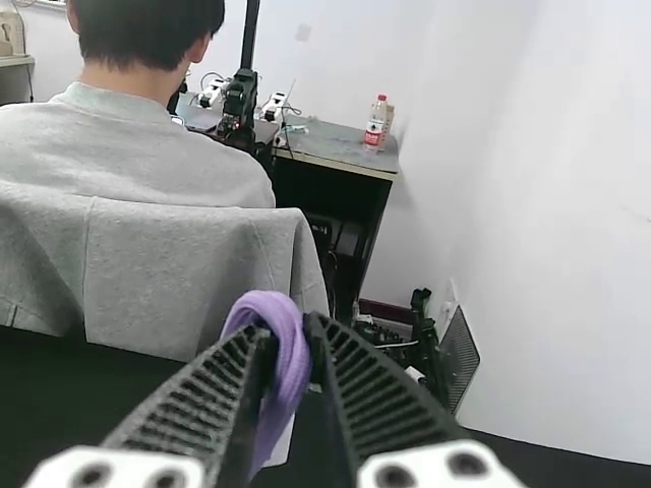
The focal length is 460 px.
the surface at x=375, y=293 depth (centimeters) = 244.5
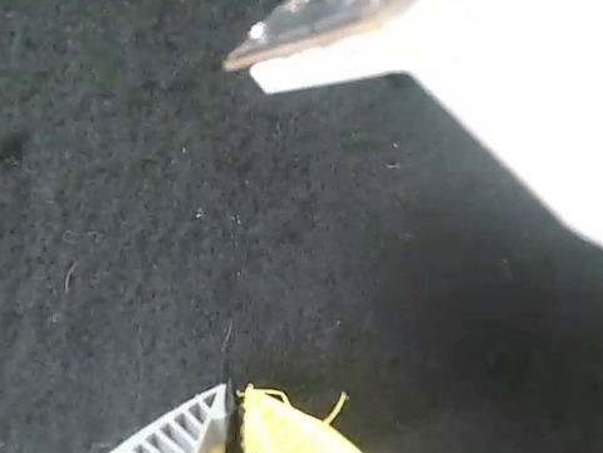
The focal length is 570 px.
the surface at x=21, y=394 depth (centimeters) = 13.0
